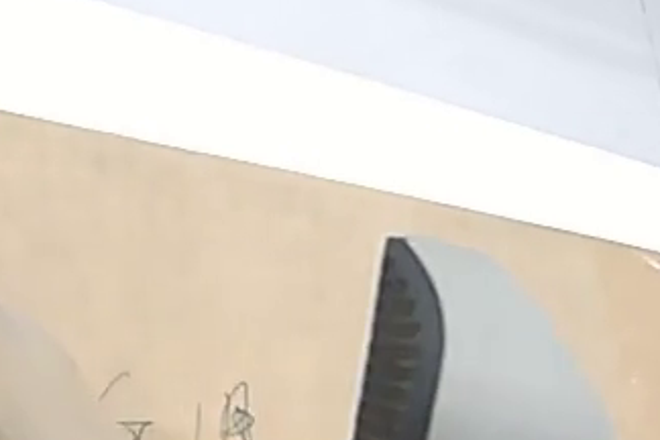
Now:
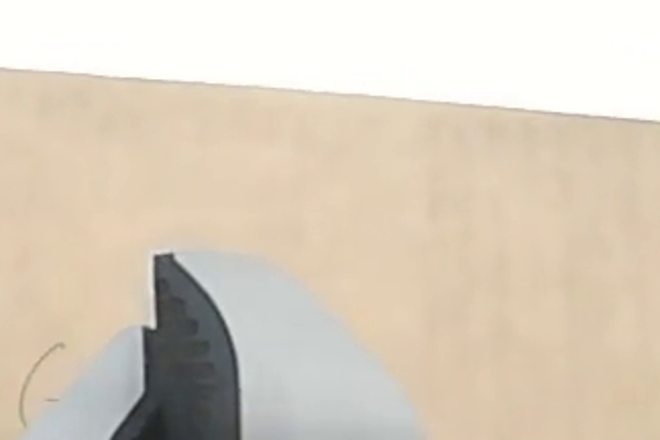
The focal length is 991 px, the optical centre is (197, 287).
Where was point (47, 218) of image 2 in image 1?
[105, 259]
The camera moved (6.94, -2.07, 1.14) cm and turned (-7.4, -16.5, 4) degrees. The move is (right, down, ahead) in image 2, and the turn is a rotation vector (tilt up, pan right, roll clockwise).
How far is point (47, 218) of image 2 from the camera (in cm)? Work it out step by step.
In image 1: (105, 259)
Lens distortion: small
With the camera's turn undone = (105, 259) rotated by (7.4, 16.5, -4) degrees = (388, 124)
Parallax in x = 388 - 47 = 341 px
Pixels from centre = 388 - 197 = 191 px
Depth = (focal length × move right - pixels from centre × move ahead) / parallax = (991 × 6.94 - 191 × 1.14) / 341 = (6877.54 - 217.74) / 341 = 6659.8 / 341 = 19.5 cm
